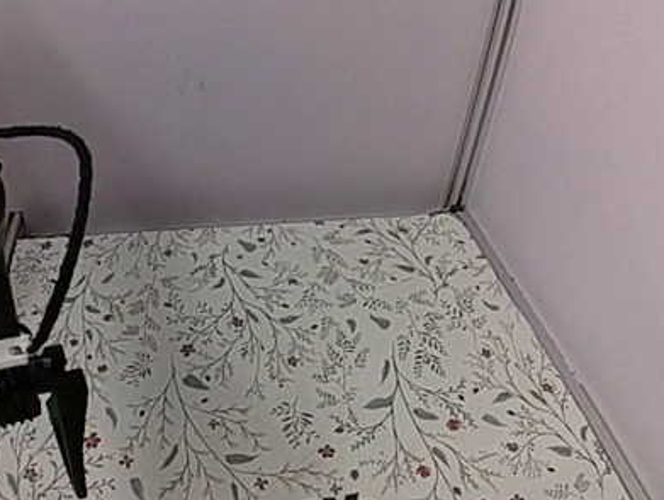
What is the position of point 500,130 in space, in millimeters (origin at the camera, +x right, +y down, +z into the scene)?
(265, -187, 873)

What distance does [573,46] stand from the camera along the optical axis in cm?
67.6

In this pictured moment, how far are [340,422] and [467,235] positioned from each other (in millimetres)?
420

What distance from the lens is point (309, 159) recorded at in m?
0.90

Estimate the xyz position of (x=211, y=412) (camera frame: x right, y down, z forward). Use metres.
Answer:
(-0.132, 0.178, 0.609)

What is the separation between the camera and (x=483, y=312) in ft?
2.57

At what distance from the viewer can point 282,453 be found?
58.2 cm

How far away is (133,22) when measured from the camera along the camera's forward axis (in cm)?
69.5

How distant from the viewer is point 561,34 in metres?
0.69

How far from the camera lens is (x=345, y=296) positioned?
0.78m

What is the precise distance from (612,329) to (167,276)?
0.58 metres

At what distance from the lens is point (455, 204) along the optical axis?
1009mm

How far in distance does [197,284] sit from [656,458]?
620mm

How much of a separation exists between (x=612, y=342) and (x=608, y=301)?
51 mm

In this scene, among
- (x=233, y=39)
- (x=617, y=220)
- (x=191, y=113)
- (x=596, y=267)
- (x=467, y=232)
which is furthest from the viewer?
(x=467, y=232)

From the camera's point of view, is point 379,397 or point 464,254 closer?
point 379,397

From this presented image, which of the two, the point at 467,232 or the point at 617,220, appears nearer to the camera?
the point at 617,220

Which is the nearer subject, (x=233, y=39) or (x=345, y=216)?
(x=233, y=39)

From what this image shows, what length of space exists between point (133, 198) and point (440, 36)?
53.0cm

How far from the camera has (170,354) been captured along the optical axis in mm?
663

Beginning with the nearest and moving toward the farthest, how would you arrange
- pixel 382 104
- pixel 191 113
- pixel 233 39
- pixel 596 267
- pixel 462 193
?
pixel 596 267 → pixel 233 39 → pixel 191 113 → pixel 382 104 → pixel 462 193

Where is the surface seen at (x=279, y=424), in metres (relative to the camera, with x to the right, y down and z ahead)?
(-0.057, 0.189, 0.609)

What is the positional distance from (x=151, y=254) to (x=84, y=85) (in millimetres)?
256
